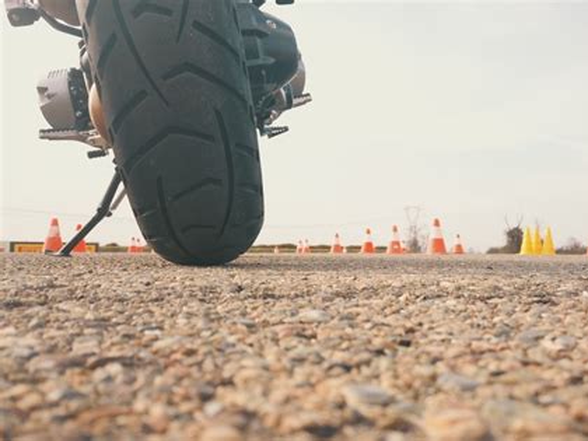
Query: distance from camera to the side stand at pixel (100,214) (feet)?
Result: 7.7 feet
